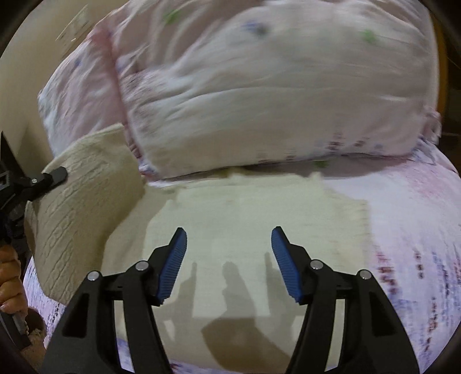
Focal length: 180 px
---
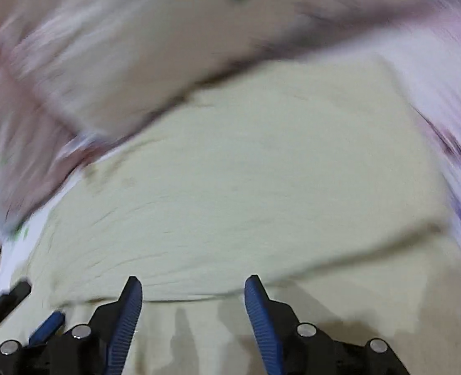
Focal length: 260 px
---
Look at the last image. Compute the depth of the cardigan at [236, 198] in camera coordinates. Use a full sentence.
The distance from the camera to the cardigan at [236, 198] comes out to 174 mm.
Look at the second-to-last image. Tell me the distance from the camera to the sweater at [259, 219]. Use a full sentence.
The sweater at [259, 219] is at a depth of 197 mm.
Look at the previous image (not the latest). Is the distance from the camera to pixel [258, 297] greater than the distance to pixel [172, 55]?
No
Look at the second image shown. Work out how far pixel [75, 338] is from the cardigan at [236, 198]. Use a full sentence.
The 3D distance between pixel [75, 338] and the cardigan at [236, 198] comes to 133 mm.
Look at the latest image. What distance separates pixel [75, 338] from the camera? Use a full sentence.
Along the camera's viewing axis, pixel [75, 338] is 59 mm out.
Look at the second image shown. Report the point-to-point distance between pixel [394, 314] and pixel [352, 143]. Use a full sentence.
As the crow flies, pixel [394, 314] to pixel [352, 143] is 112 mm.
